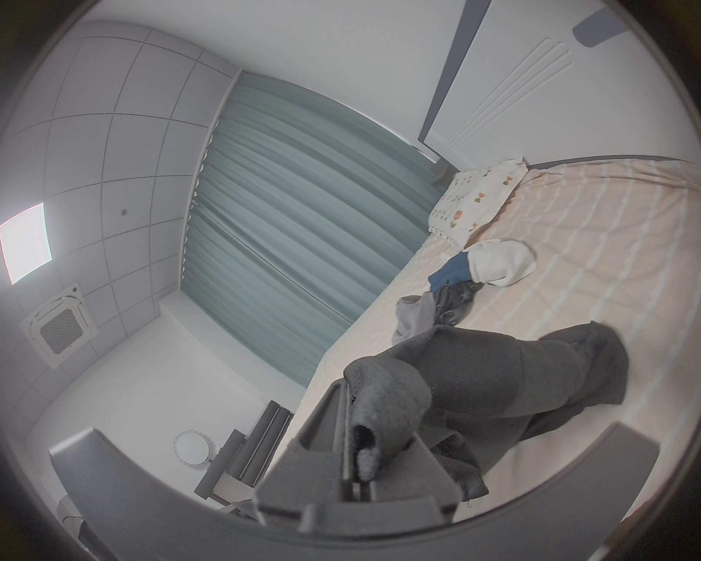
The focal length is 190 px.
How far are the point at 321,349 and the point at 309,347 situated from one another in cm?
15.9

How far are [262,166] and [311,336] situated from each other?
1.996 meters

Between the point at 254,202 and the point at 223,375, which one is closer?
the point at 254,202

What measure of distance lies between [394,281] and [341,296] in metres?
0.760

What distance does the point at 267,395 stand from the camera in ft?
7.794

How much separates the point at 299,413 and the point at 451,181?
1.998 metres

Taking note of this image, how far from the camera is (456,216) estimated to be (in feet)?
2.257

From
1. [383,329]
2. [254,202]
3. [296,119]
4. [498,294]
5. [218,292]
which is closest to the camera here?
[498,294]

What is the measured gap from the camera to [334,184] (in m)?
1.550

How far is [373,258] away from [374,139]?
105.1cm

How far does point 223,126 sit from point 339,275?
2145 millimetres

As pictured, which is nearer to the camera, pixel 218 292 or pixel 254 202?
pixel 254 202

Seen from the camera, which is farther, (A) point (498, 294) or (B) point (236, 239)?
(B) point (236, 239)

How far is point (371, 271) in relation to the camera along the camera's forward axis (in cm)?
179.3

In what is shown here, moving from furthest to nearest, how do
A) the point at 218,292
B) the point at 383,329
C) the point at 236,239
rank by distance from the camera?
1. the point at 218,292
2. the point at 236,239
3. the point at 383,329

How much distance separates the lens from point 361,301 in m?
1.950

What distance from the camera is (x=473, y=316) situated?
441mm

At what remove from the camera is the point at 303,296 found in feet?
6.820

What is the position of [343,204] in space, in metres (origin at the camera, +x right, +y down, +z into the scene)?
(-0.062, -0.677, 1.604)

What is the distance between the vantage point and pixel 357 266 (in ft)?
5.928

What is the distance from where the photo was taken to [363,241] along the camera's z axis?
1.699 meters

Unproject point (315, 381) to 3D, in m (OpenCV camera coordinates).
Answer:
(-0.288, 0.835, 1.440)

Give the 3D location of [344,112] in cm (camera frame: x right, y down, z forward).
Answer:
(-5.4, -144.0, 128.3)
